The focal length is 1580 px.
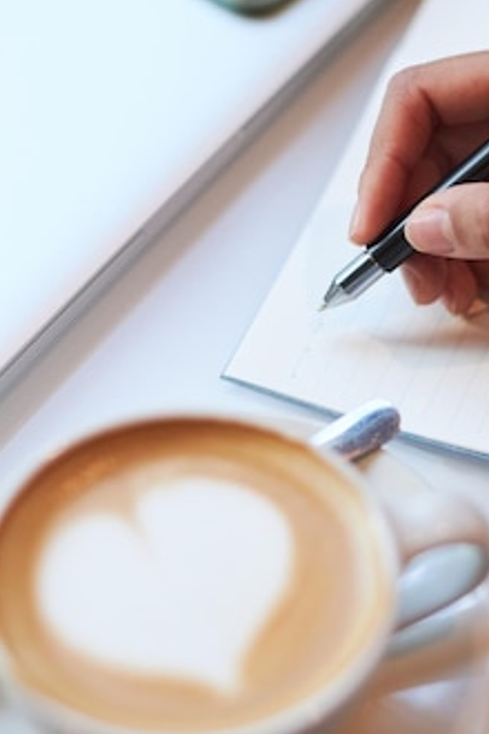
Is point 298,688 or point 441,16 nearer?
point 298,688

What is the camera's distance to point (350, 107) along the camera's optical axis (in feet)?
2.33

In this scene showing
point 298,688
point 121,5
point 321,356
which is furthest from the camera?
point 121,5

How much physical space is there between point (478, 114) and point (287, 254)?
3.9 inches

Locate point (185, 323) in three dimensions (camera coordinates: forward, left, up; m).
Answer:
(0.63, 0.02, 0.02)

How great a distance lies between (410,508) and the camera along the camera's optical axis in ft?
1.54

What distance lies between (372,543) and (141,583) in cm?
7

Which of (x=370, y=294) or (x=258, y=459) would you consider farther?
(x=370, y=294)

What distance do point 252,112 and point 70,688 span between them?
12.8 inches

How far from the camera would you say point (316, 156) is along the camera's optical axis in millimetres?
691

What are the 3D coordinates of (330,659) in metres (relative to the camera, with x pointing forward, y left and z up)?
(0.43, -0.02, -0.08)

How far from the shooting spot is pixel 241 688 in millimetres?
425

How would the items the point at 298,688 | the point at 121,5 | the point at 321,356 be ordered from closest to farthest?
the point at 298,688 → the point at 321,356 → the point at 121,5

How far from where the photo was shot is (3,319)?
60 centimetres

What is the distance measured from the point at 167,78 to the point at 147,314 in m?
0.12

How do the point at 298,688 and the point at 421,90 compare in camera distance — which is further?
the point at 421,90

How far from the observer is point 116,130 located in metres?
0.66

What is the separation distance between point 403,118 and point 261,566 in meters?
0.25

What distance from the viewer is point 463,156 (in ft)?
2.20

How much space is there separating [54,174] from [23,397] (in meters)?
0.10

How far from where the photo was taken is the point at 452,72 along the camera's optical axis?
64 cm

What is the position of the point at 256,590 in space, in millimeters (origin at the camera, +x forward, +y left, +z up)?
(443, -3, -63)

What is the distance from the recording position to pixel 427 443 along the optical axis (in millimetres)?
579
